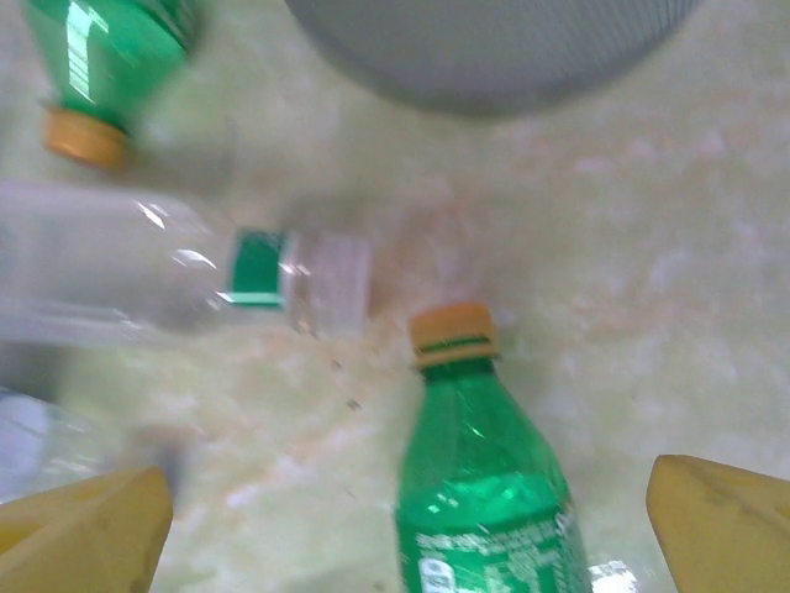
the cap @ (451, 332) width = 3.0 cm
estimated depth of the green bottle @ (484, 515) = 13.5 cm
